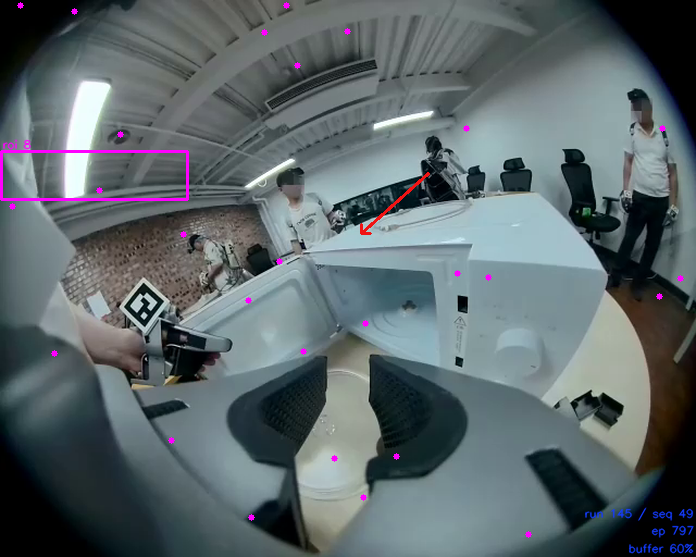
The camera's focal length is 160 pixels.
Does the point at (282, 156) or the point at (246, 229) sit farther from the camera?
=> the point at (246, 229)
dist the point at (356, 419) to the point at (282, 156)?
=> approximately 460 centimeters
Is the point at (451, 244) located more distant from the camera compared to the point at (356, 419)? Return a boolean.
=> false
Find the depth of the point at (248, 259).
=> approximately 349 centimeters
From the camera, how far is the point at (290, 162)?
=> approximately 276 centimeters
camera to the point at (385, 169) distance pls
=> approximately 355 centimeters
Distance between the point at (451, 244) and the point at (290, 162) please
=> approximately 364 centimeters
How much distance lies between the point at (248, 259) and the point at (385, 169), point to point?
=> approximately 394 centimeters
